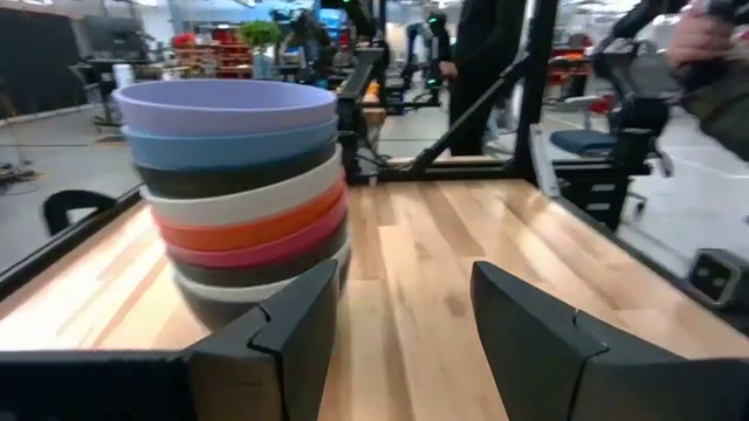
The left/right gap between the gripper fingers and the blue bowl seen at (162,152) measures fourteen centimetres to the left.
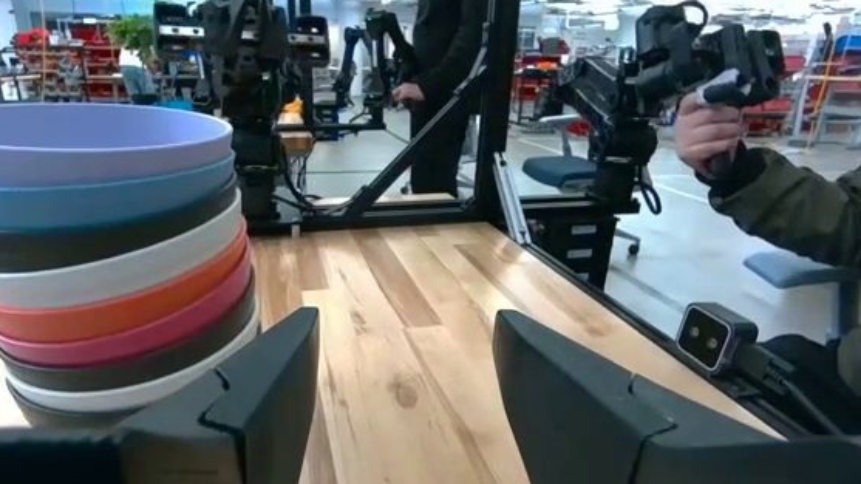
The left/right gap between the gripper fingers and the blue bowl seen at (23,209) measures fifteen centimetres to the left.
